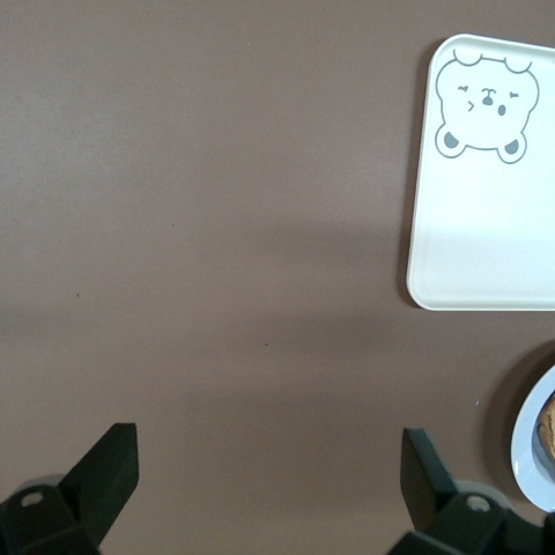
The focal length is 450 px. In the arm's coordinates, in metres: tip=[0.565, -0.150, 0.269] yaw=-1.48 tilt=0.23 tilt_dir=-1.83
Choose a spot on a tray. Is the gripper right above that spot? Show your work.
Tray: at (540, 197)
Spot straight below the gripper: (226, 302)
Error right in the picture ≈ 0.335 m
Error up in the picture ≈ 0.094 m
Picture right, in the arm's axes = (cos(yaw), sin(yaw)) = (cos(-1.48), sin(-1.48)) = (0.091, -0.996)
Picture up, in the arm's axes = (-sin(yaw), cos(yaw)) = (0.996, 0.091)
Move = error right * picture right + error up * picture up = 0.335 * (0.091, -0.996) + 0.094 * (0.996, 0.091) = (0.124, -0.325) m
Target = tip + move = (0.565, -0.150) + (0.124, -0.325) = (0.689, -0.475) m
Length of the move = sqrt(0.124^2 + (-0.325)^2) = 0.348 m
Lined up (within 0.02 m)? 0.348 >= 0.02, so no
